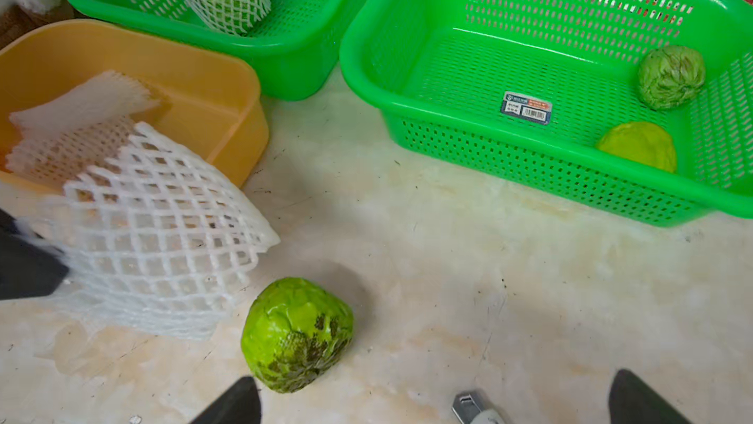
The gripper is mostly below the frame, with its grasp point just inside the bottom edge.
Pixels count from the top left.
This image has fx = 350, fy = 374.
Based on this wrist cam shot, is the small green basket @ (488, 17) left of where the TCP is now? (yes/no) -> No.
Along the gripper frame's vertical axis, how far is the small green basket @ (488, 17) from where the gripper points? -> 7.8 centimetres up.
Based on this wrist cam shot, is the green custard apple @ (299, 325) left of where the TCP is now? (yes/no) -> Yes.
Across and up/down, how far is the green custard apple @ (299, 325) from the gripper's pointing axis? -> 8.1 centimetres to the left / 7.7 centimetres down.
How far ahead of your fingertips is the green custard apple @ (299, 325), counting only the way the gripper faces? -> 10.1 centimetres.
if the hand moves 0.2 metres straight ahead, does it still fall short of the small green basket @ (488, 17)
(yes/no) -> Yes.
